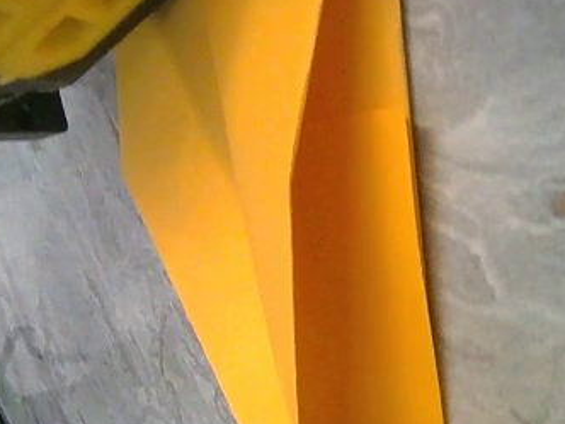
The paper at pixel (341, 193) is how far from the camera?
Roughly 9.0 centimeters from the viewpoint.
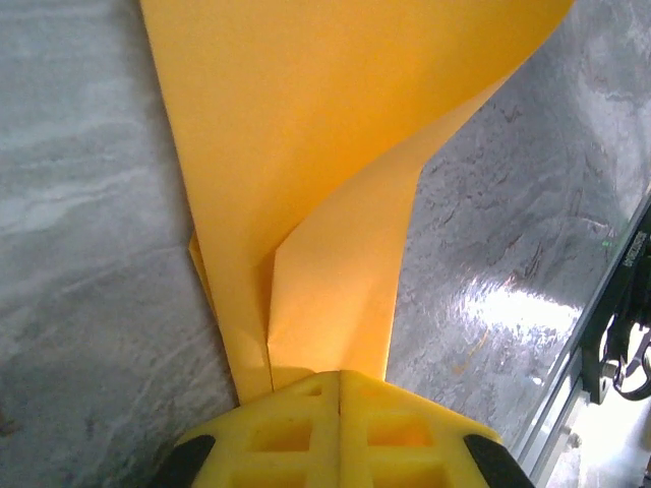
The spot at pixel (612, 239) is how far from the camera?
Roughly 26.1 centimeters from the viewpoint.
